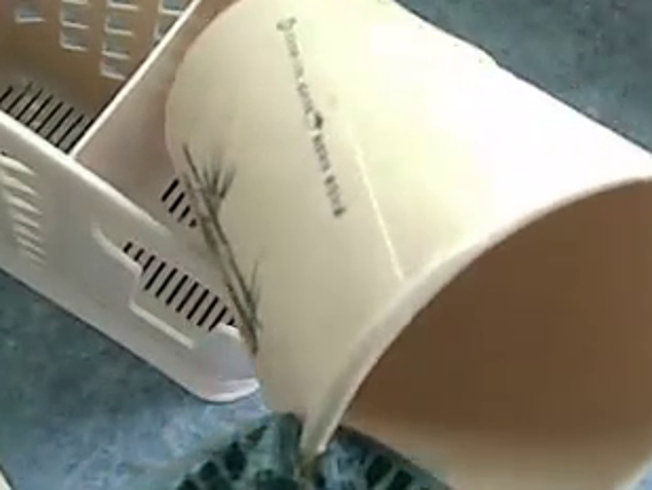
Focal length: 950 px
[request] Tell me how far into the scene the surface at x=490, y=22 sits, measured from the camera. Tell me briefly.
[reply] 40.6 cm or so.
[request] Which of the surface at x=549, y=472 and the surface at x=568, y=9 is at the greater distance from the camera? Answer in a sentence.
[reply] The surface at x=568, y=9 sits farther back.
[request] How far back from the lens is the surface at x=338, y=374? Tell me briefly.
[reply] Estimated at 11.9 cm.
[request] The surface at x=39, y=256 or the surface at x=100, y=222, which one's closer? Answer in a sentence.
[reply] I'd say the surface at x=100, y=222.
